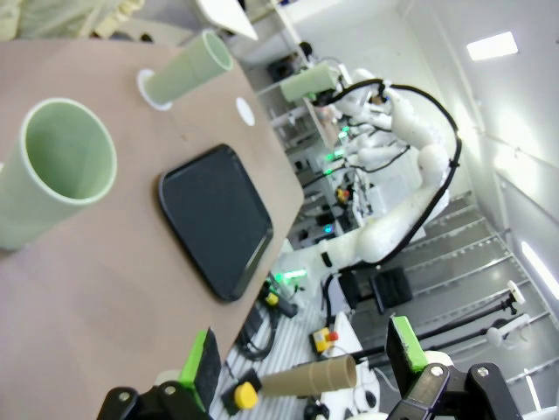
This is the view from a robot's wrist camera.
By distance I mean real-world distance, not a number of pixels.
Input: How far from pixel x=497, y=122 is pixel x=105, y=279? Reply in plain English.
Output: 3781 mm
Input: need distance pixel x=206, y=104 to pixel x=532, y=345
Reply in plain English.
Output: Around 3334 mm, point to point.
Input: Give an estimate of the distance between pixel x=23, y=283 and pixel x=20, y=323. Reply in plain English.
Output: roughly 42 mm
Input: is pixel x=355, y=303 closer than 5000 mm to the camera
Output: Yes
